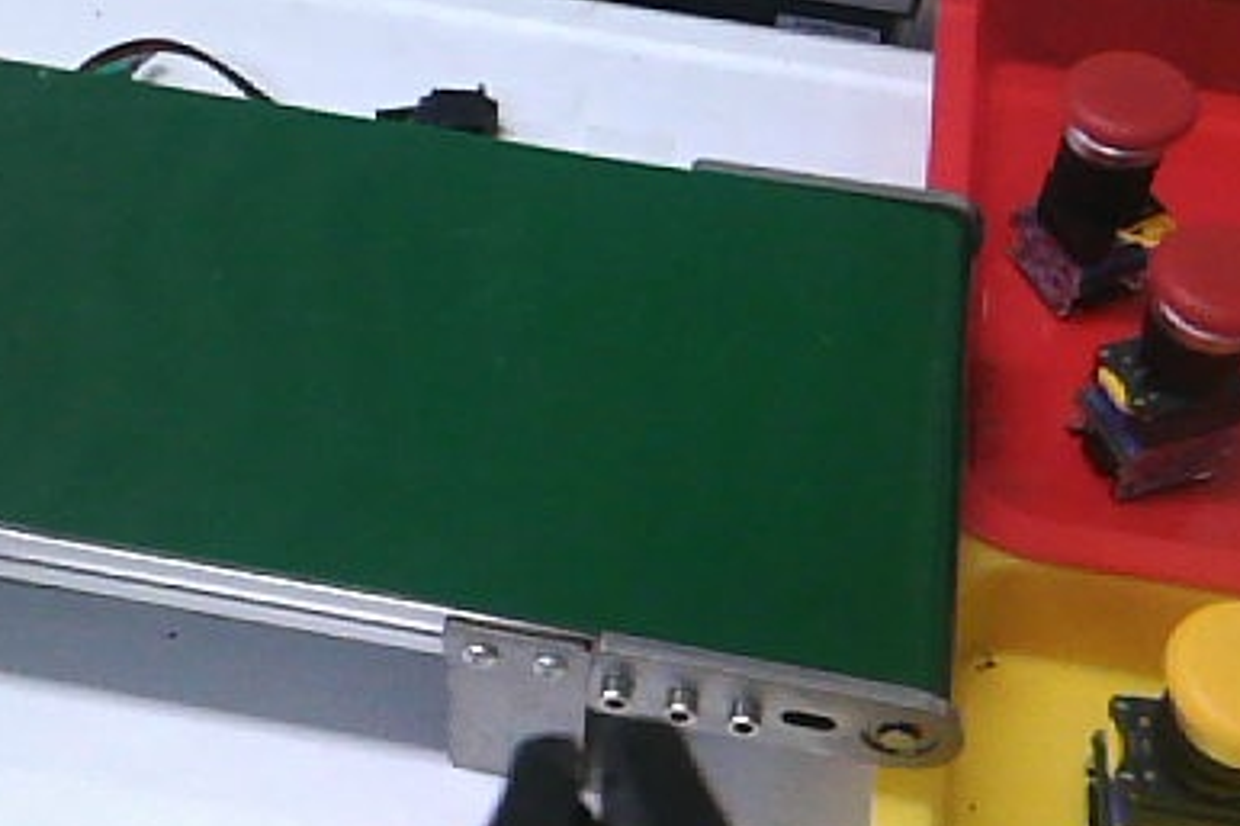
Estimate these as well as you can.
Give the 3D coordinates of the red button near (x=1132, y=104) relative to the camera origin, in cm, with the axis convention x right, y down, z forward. (15.3, -8.9, 44.4)
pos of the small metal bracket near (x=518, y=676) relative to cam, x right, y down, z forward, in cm (-1.5, 5.7, 35.5)
